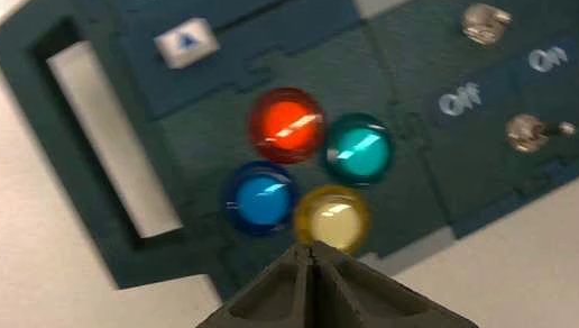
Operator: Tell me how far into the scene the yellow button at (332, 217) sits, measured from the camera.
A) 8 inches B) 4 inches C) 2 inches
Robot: A
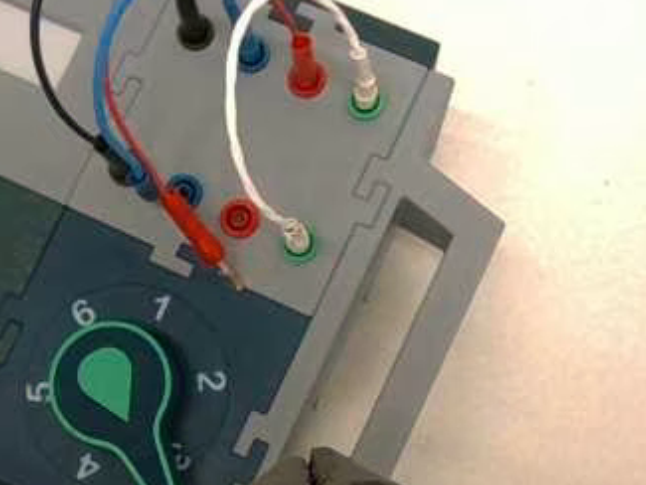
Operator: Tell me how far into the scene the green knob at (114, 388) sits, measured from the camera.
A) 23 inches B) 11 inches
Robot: B
